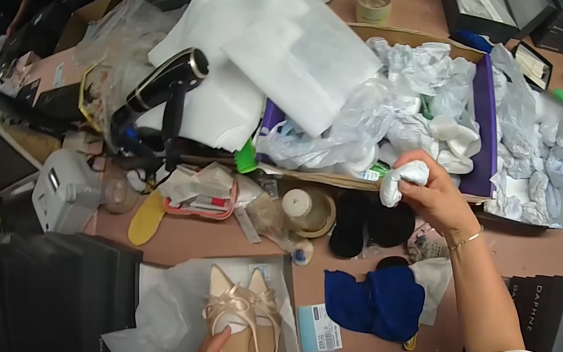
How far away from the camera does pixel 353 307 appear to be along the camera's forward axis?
1.659ft

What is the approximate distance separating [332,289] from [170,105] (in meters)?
0.46

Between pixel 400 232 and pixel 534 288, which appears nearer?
pixel 534 288

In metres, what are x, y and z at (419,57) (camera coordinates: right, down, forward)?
(0.242, -0.220, 0.464)

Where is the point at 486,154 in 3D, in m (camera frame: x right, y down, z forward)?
(0.349, -0.045, 0.420)

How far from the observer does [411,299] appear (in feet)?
1.54

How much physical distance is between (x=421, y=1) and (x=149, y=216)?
3.002ft

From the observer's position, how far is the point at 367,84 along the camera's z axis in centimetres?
51.4

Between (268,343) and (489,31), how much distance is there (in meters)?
0.92

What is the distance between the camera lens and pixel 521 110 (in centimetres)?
43.5

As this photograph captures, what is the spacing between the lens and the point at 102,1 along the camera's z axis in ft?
4.14

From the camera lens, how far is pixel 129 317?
1.903ft

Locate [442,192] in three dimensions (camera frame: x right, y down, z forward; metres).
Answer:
(0.201, 0.018, 0.332)

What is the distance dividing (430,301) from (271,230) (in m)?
0.35

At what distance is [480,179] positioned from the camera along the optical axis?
436mm

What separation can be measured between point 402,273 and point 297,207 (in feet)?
0.81

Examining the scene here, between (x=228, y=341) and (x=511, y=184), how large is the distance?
2.171 feet

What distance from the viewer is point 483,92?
451mm

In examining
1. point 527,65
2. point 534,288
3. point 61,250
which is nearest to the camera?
point 534,288

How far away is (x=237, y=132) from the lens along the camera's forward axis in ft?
1.60

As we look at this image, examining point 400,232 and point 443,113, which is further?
point 400,232

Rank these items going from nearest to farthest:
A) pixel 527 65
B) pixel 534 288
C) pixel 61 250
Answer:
pixel 534 288
pixel 61 250
pixel 527 65
